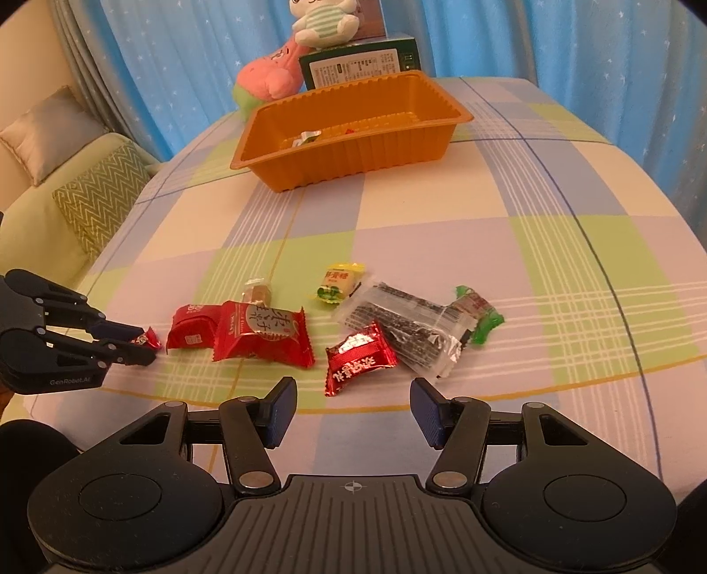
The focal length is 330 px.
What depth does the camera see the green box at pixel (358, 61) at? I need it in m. 0.45 metres
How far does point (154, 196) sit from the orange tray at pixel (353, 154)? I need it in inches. 15 inches
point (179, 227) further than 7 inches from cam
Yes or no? Yes
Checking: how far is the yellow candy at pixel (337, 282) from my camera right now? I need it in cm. 25 centimetres
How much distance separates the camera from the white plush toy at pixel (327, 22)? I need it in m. 0.41 metres
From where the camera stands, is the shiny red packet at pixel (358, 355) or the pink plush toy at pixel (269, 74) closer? The shiny red packet
